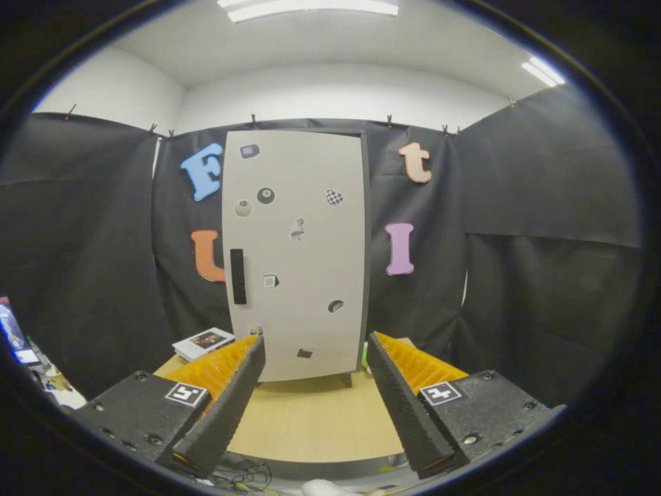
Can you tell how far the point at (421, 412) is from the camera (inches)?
2.4 in.
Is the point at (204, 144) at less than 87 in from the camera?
Yes.
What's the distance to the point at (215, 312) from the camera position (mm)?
I'd say 1029 mm.
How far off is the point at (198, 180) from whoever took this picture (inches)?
39.5 in, roughly.
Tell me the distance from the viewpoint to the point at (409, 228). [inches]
That's 42.4 in.
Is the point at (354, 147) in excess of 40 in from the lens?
No.
